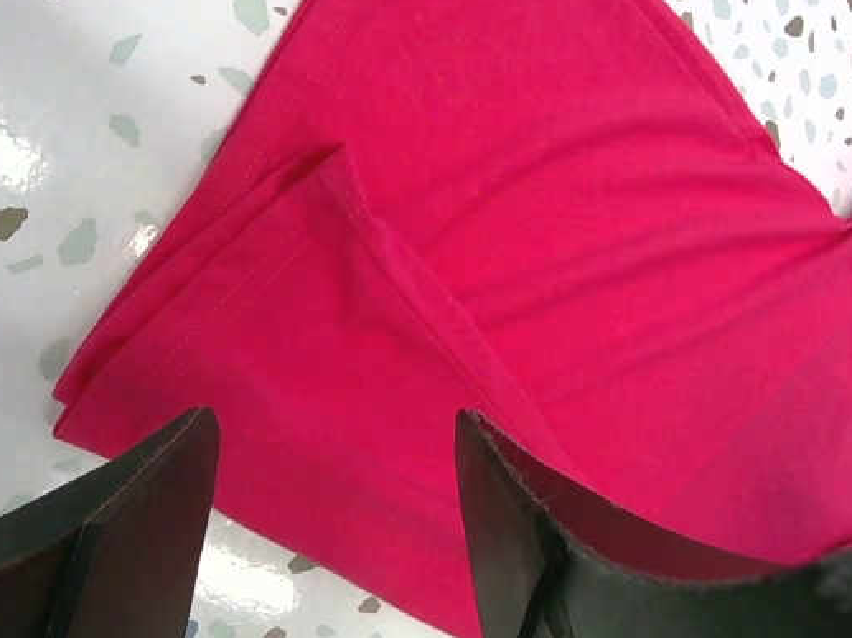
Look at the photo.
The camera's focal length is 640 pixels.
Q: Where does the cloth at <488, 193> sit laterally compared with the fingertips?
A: 6.1 cm right
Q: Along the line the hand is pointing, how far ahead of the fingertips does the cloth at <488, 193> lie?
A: 14.7 cm
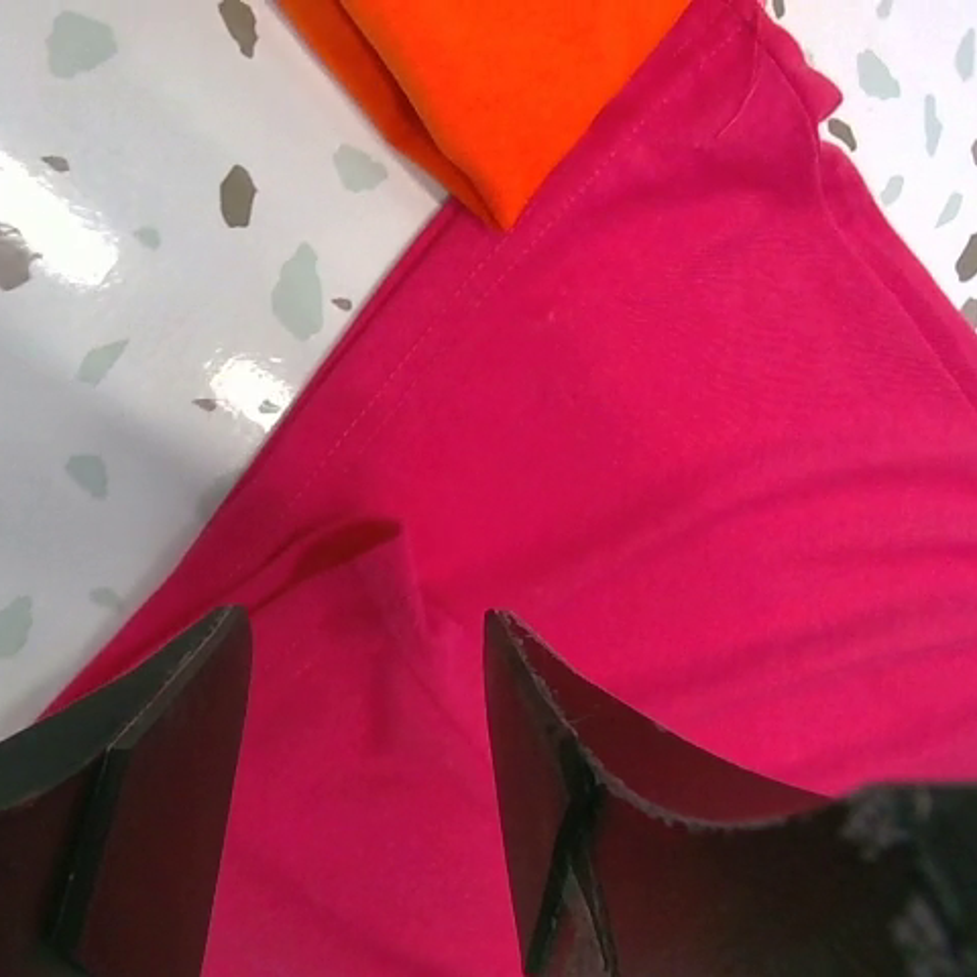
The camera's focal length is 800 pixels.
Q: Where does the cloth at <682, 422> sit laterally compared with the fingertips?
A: 9.2 cm right
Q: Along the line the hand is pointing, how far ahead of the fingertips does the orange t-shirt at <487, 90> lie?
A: 10.2 cm
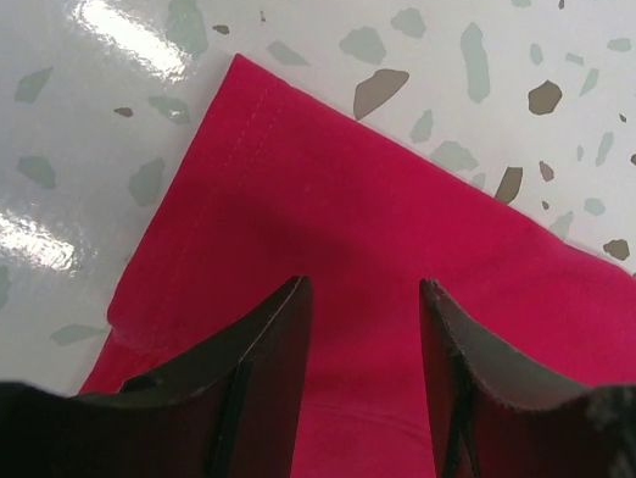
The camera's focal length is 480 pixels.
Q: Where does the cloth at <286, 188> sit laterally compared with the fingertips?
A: 2.7 cm left
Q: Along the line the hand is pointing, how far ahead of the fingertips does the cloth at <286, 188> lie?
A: 3.4 cm
